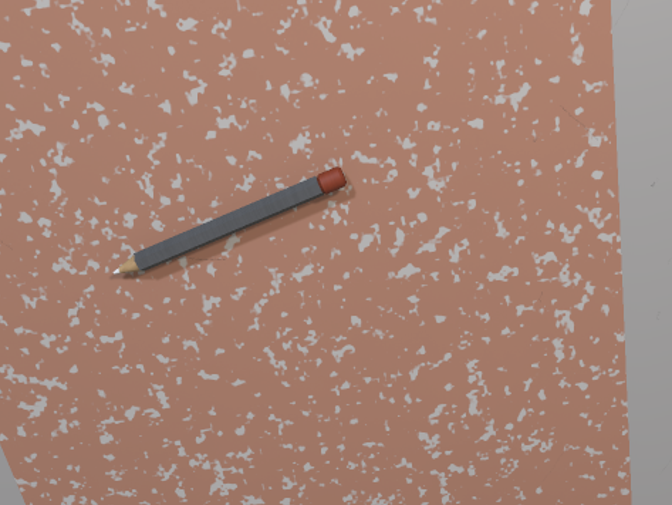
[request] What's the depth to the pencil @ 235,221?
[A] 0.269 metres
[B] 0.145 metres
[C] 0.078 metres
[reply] [A]
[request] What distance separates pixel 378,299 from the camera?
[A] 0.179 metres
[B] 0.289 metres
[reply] [B]
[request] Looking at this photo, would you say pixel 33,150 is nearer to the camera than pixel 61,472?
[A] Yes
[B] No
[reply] [A]
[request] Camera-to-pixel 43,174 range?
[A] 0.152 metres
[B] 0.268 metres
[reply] [B]
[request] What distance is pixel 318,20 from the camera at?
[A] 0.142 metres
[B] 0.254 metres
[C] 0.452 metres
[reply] [B]
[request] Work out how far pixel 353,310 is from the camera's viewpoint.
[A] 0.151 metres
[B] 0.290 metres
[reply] [B]
